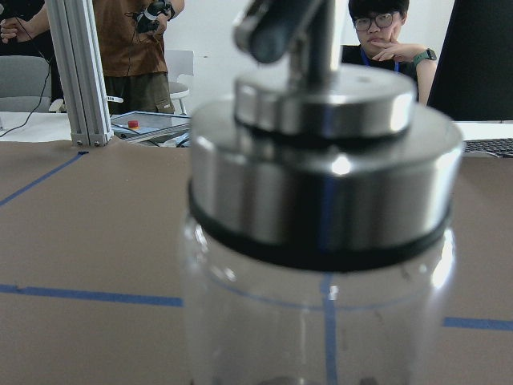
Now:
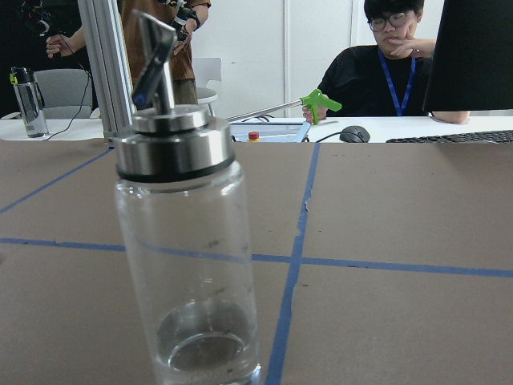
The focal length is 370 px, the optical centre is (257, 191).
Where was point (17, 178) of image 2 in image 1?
out of view
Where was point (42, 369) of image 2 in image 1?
out of view
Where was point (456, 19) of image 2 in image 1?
[466, 24]
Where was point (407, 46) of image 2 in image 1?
[389, 51]
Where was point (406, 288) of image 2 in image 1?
[477, 355]
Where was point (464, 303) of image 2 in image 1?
out of view
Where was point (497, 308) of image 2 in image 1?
out of view
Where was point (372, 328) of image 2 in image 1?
out of view
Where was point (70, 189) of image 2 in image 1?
[33, 208]
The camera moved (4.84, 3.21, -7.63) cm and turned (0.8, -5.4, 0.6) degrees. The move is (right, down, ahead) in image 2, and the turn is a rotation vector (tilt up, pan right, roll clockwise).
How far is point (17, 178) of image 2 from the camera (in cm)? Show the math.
In image 1: out of view, so can't triangulate
Depth by eye ≈ 60.4 cm
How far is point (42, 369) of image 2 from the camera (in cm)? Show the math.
In image 1: out of view, so can't triangulate
Depth by eye ≈ 24.9 cm
